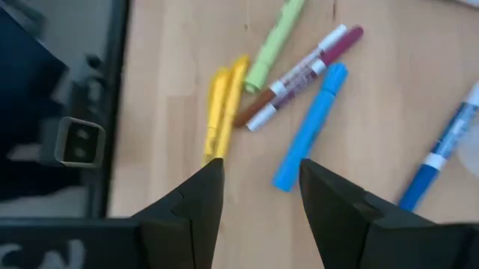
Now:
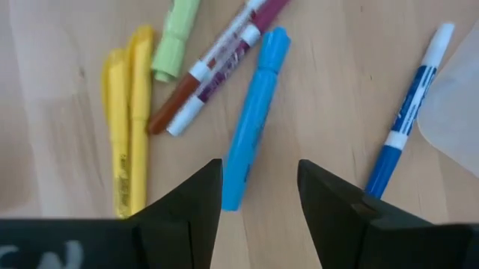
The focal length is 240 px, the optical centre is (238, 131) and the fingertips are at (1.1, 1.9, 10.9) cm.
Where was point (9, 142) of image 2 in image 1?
[142, 121]
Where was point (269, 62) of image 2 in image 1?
[330, 85]
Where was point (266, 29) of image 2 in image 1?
[330, 63]
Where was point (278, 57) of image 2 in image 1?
[337, 82]
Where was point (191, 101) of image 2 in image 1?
[268, 108]
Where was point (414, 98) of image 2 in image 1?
[453, 128]
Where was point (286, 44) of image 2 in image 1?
[344, 74]
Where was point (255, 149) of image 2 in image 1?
[310, 148]
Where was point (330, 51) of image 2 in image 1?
[381, 83]
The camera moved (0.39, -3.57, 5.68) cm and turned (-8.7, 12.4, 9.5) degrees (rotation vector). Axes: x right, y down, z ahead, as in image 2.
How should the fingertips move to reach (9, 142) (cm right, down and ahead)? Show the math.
In image 1: (142, 121)
Lens distortion: small
With the camera's turn undone = (142, 121) rotated by (8.7, -12.4, -9.5) degrees = (69, 104)
Shift in x = 69 - 9 = 60 px
Pixels from centre = 69 - 238 = -169 px
Depth = (focal length * move right - pixels from centre * move ahead) / shift = (240 * 0.39 - (-169) * 5.68) / 60 = (93.6 - (-959.92)) / 60 = 1053.52 / 60 = 17.6 cm
Right of the camera: about -17.0 cm
Down from the camera: about 0.8 cm
Offset = (right, down, depth) - fingertips = (-17.0, 0.8, 17.6) - (1.1, 1.9, 10.9) = (-18.1, -1.1, 6.7) cm
Would closing now pinch that exact spot? no
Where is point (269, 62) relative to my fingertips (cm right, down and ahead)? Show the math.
In image 1: (330, 85)
Lens distortion: small
With the camera's turn undone = (330, 85) rotated by (8.7, -12.4, -9.5) degrees = (265, 39)
Shift in y = 39 - 62 = -23 px
Pixels from centre = 39 - 131 = -92 px
Depth = (focal length * move down - pixels from centre * move ahead) / shift = (240 * (-3.57) - (-92) * 5.68) / (-23) = (-856.8 - (-522.56)) / (-23) = -334.24 / (-23) = 14.5 cm
Right of the camera = (x - centre x) * depth / focal length = (269 - 238) * 14.5 / 240 = 1.9 cm
Down from the camera = (y - centre y) * depth / focal length = (62 - 131) * 14.5 / 240 = -4.2 cm
Offset = (right, down, depth) - fingertips = (1.9, -4.2, 14.5) - (1.1, 1.9, 10.9) = (0.8, -6.1, 3.6) cm
Would closing now pinch that exact spot? no
